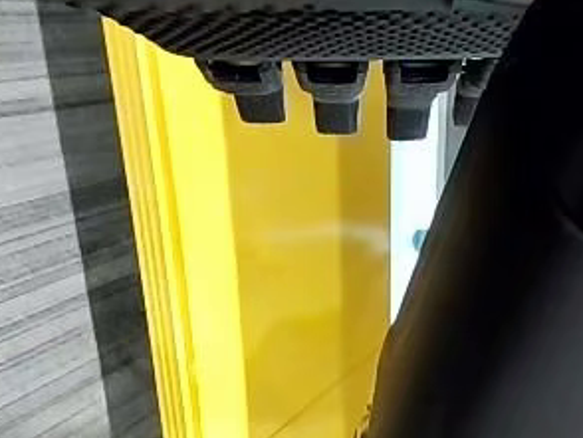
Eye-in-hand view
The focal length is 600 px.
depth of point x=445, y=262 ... 0.07 m
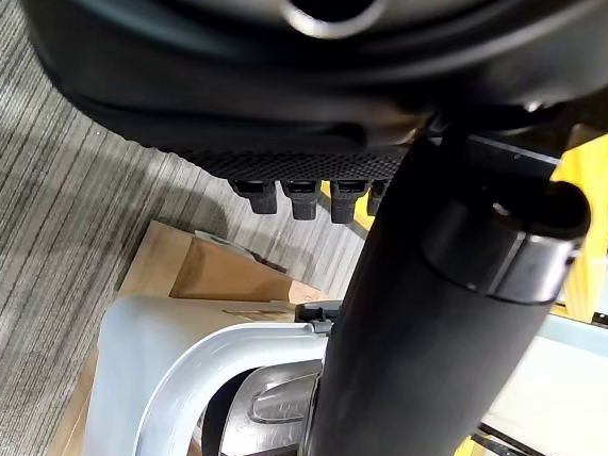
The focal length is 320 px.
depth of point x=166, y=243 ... 0.56 m
